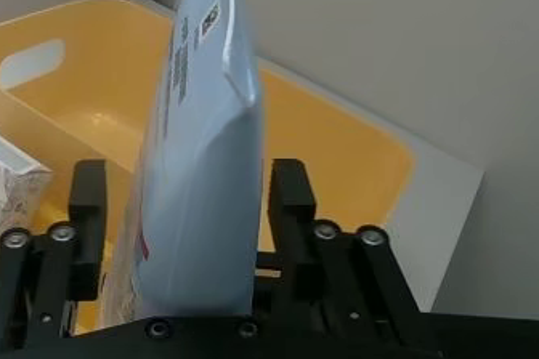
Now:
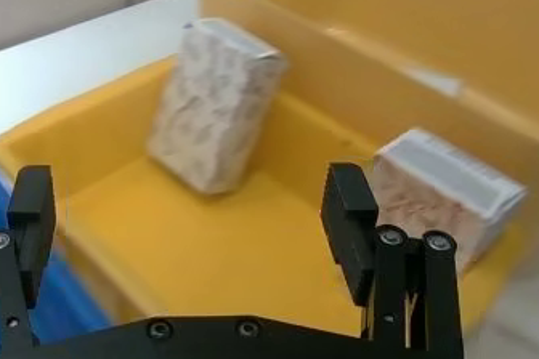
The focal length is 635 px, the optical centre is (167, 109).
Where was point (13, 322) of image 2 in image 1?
on the gripper
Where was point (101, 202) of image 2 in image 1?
out of view
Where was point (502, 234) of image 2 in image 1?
hidden
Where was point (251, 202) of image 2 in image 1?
hidden
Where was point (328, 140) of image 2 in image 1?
hidden
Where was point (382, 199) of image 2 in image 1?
hidden
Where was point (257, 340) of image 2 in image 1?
on the gripper
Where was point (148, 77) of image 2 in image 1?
out of view
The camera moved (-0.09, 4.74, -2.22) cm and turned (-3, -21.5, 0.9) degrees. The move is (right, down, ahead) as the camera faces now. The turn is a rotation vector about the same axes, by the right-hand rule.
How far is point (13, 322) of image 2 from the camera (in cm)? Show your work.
Same point in image 1: it moves with the camera, so can't triangulate
Depth by eye ≈ 14.0 cm
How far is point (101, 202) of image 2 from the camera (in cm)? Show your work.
Same point in image 1: out of view, so can't triangulate
Depth by eye ≈ 40.4 cm
